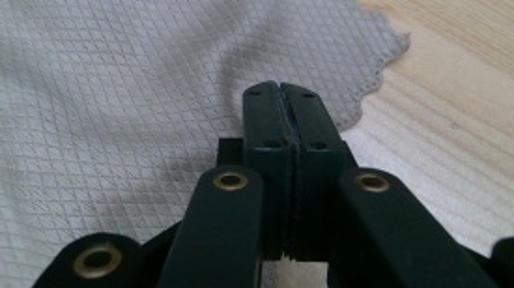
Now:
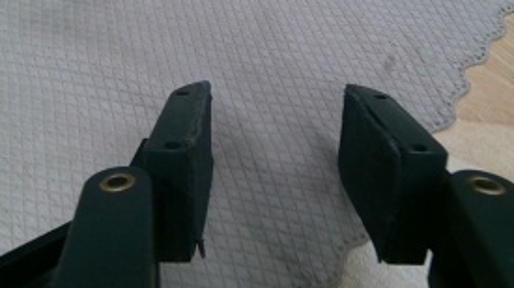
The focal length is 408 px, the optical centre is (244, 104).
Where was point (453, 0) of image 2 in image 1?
hidden
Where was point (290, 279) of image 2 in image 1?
out of view
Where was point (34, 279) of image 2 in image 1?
on the gripper
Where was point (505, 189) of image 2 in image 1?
on the gripper
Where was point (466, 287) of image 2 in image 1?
on the gripper
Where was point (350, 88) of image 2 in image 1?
on the gripper
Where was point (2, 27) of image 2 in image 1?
out of view
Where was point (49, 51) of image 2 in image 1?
out of view
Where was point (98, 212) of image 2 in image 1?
on the gripper
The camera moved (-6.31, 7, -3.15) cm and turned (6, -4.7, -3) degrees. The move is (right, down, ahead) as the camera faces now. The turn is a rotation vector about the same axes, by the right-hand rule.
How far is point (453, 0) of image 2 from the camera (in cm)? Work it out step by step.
Same point in image 1: hidden, so can't triangulate
Estimated depth ≈ 13.9 cm
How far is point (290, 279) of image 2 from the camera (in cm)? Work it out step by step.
Same point in image 1: out of view, so can't triangulate
Estimated depth ≈ 9.8 cm
